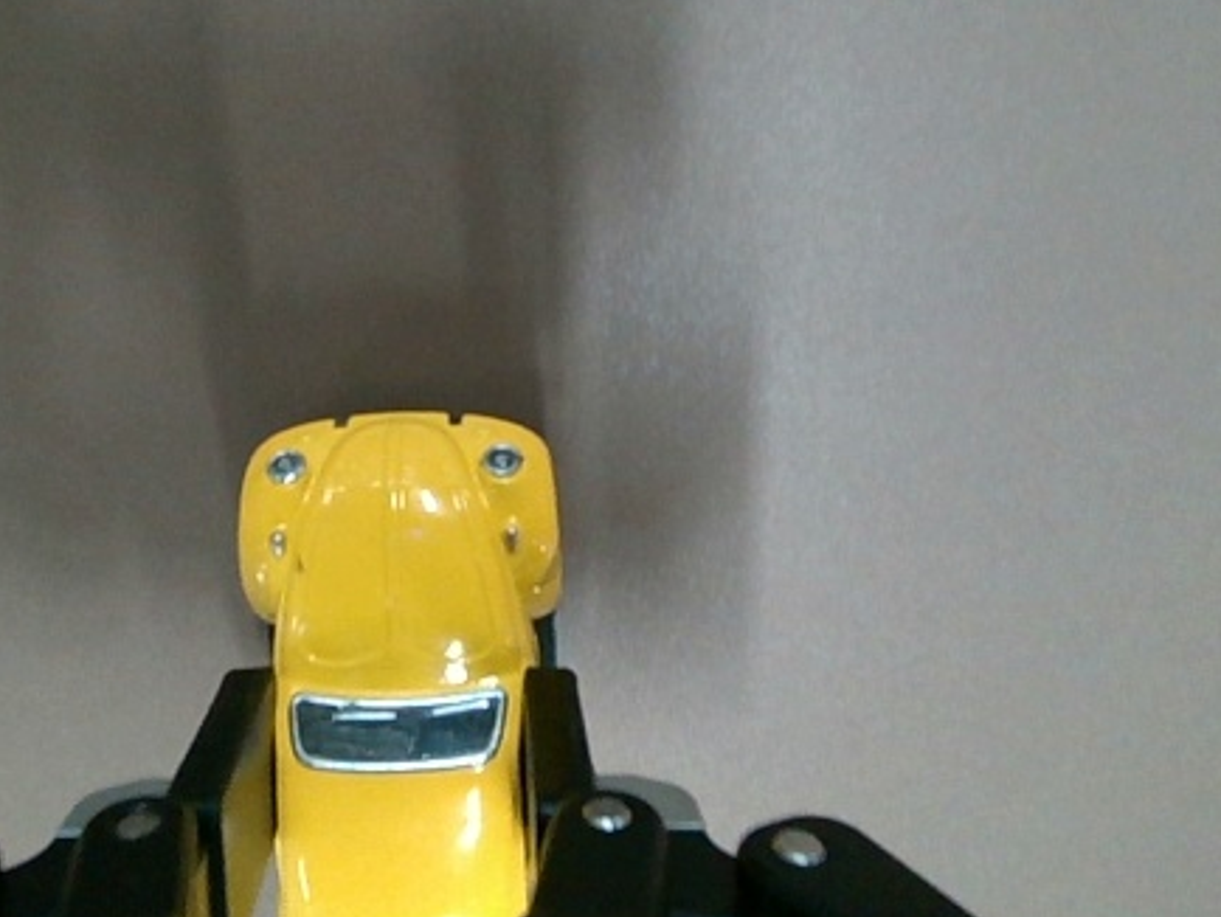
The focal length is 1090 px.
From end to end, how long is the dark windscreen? I'd put the dark windscreen at 1.0 inches.
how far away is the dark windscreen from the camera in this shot The depth is 5.4 inches.
